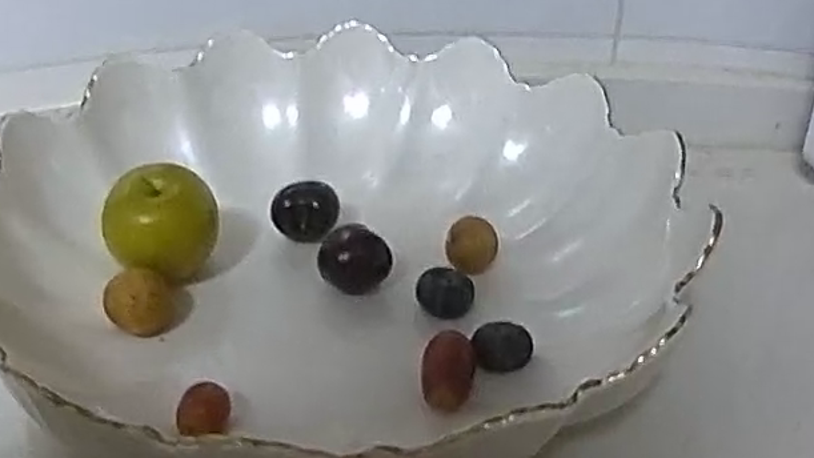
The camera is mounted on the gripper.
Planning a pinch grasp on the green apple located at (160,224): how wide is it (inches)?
1.9 inches

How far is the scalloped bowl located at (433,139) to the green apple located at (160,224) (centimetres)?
14.6 centimetres

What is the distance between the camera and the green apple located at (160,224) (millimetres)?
311 millimetres

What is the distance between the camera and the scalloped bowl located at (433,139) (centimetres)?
38.6 centimetres

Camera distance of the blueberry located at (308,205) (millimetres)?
346 millimetres

